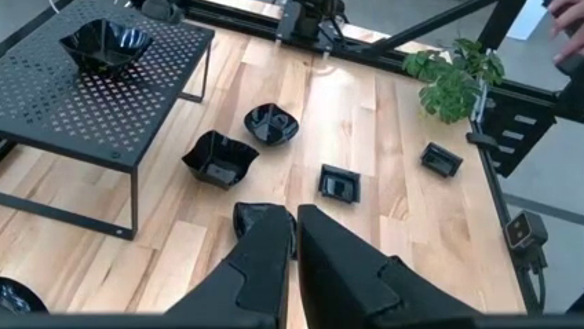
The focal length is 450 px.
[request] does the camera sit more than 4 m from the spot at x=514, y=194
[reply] no
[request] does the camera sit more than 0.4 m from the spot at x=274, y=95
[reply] yes
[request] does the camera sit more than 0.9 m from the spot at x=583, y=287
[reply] yes
